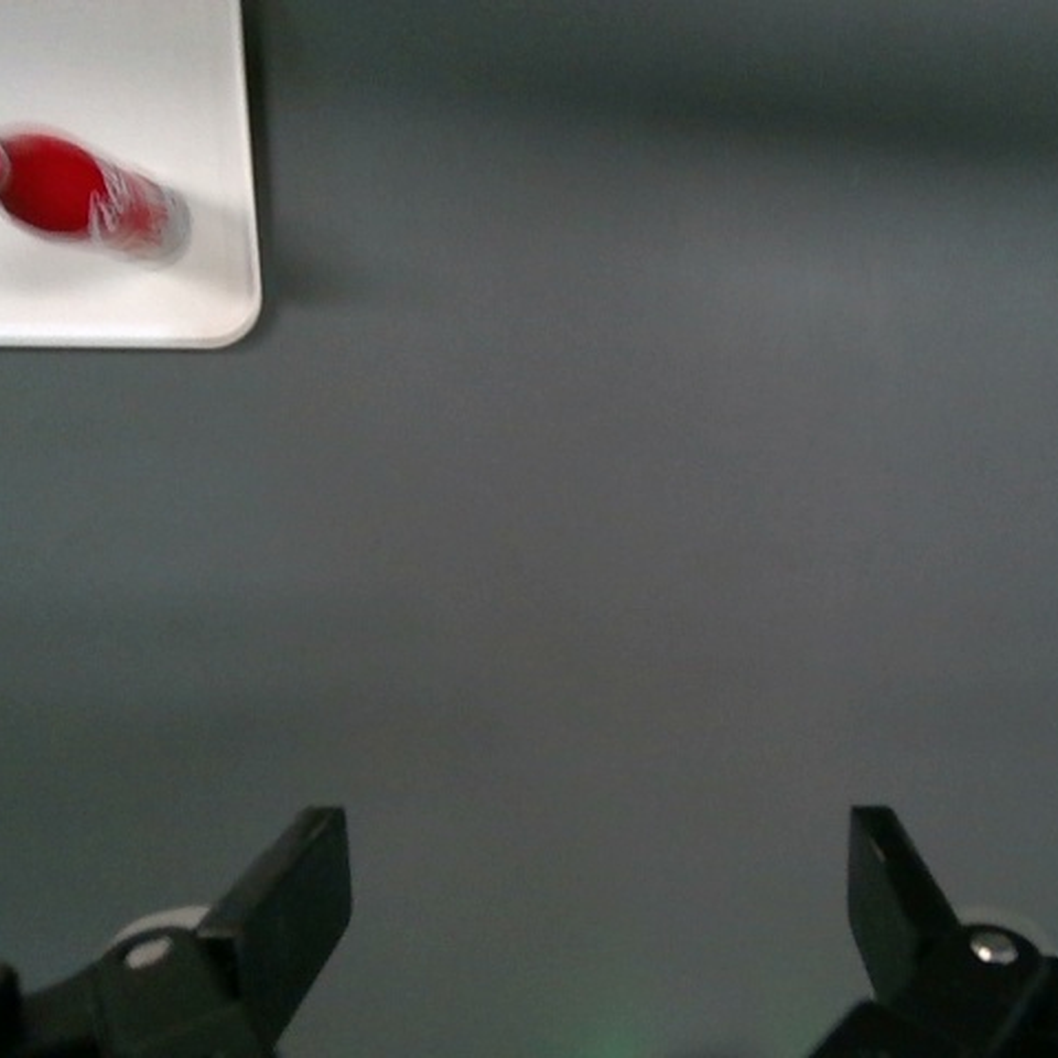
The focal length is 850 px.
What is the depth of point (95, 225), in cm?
44.5
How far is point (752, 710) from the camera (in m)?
0.64
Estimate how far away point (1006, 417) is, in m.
0.62
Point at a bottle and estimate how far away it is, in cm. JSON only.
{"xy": [47, 181], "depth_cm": 41.4}
